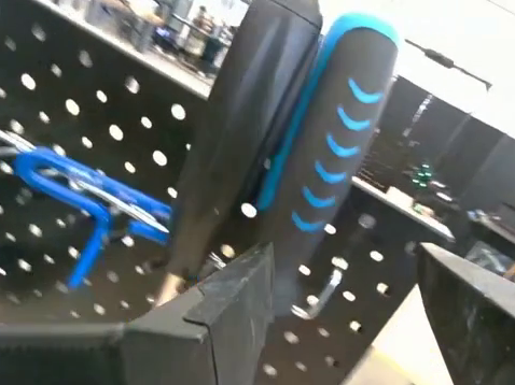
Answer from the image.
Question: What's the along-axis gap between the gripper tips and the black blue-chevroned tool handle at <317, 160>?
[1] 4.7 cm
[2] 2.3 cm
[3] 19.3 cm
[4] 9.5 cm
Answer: 2

